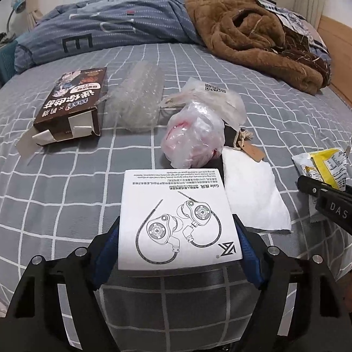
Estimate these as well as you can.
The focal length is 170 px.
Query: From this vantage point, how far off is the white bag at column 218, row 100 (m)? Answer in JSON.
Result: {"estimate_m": 0.178}
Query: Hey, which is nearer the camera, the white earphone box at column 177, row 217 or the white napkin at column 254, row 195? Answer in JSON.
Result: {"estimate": "white earphone box"}
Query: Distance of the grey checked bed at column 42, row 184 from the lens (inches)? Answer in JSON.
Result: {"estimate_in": 5.8}
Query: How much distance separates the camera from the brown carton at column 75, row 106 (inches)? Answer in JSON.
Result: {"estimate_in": 6.2}
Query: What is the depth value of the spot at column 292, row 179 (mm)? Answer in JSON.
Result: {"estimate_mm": 174}
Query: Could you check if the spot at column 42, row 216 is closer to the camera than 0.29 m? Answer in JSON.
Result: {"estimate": true}
